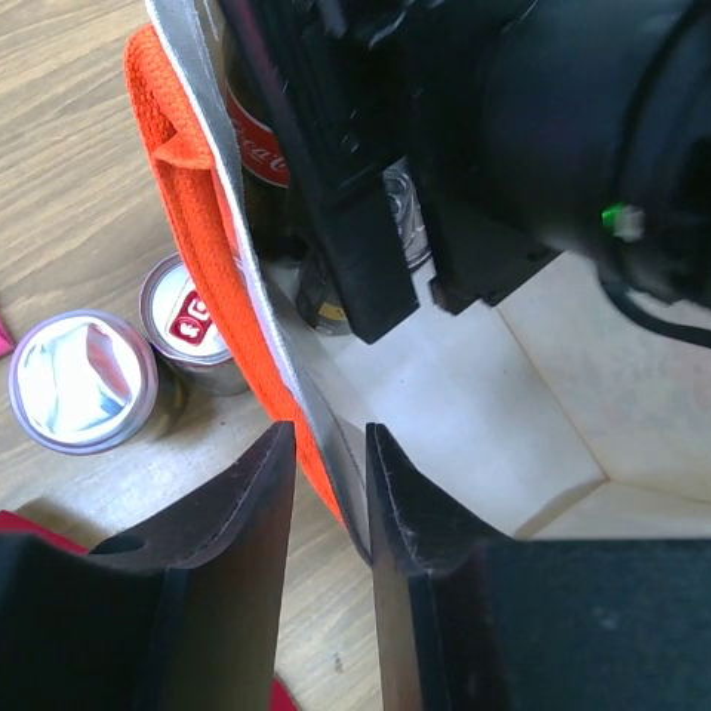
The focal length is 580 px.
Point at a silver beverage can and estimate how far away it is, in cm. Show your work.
Pixel: (91, 385)
Endpoints: (76, 312), (112, 448)
Span in the image = sqrt((112 - 76)^2 + (448 - 312)^2) = 141 px
Actual span ≈ 5.5 cm
Distance = focal length * actual span / span in the image = 580 * 5.5 / 141 = 22.6 cm
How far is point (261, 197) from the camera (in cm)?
27.7
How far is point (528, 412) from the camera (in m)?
0.398
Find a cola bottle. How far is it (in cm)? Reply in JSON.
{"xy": [265, 171], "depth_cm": 24.8}
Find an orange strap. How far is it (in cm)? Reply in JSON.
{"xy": [177, 147], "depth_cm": 14.8}
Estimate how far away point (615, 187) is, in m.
0.100
